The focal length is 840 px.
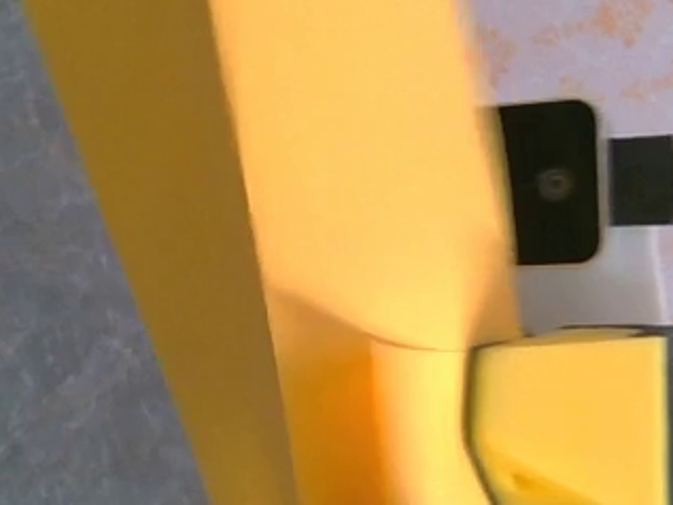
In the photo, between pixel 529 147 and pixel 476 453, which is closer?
pixel 476 453

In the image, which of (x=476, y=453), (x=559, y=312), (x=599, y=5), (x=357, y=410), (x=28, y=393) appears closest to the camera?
(x=357, y=410)

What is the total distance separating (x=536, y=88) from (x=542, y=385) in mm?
662

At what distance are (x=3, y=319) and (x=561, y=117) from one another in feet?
1.190

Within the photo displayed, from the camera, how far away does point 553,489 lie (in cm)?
12.2

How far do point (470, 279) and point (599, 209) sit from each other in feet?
0.236

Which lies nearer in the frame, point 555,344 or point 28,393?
point 555,344

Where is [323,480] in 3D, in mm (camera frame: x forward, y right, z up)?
(87, -1, -24)

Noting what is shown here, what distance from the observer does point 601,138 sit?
200 millimetres

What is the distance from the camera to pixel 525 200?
0.205m

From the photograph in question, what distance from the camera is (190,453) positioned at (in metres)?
0.629

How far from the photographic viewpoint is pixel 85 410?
0.518 m

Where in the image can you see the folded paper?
[289,98]

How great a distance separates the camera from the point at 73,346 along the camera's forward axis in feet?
1.720

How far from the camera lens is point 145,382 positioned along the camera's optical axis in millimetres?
595

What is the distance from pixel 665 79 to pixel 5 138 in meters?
0.530

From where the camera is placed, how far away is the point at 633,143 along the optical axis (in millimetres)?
203

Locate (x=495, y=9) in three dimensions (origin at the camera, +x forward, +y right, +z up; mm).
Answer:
(766, 146, 222)
